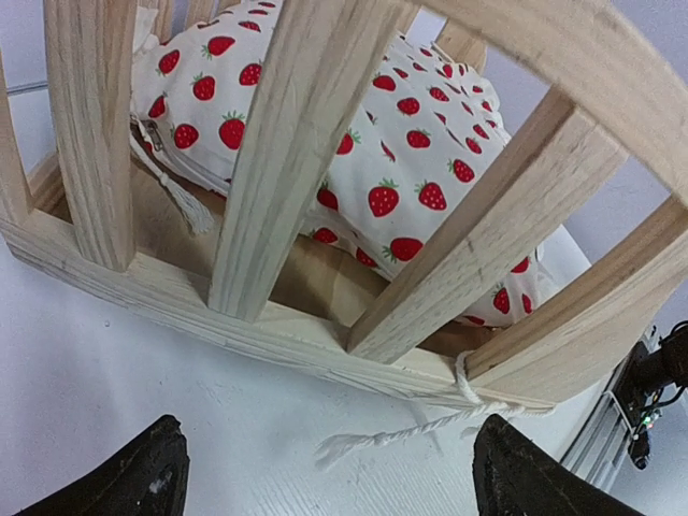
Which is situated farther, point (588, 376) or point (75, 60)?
point (588, 376)

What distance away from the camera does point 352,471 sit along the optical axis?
25.6 centimetres

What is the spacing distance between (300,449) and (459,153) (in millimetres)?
242

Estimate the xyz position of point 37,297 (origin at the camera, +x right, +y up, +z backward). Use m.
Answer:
(-0.249, -0.038, -0.236)

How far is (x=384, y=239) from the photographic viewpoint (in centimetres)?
20.8

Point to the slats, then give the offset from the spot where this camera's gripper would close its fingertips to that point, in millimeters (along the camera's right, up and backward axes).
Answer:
[278,161], offset (-15, 78, -9)

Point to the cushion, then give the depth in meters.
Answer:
[415, 161], 0.208 meters

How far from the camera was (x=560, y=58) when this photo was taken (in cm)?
6.3

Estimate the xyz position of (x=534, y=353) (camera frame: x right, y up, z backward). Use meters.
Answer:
(0.103, -0.052, -0.166)

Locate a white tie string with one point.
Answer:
[410, 432]

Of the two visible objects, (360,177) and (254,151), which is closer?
(254,151)

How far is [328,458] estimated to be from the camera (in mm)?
256

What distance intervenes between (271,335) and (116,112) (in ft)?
0.414

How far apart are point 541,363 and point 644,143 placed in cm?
14.0

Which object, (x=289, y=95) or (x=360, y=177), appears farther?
(x=360, y=177)

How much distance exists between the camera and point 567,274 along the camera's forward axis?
1.783 ft

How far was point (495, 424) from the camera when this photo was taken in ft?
0.281

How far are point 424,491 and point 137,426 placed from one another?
0.237 meters

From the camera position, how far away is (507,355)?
17.3cm

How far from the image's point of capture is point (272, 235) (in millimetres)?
125
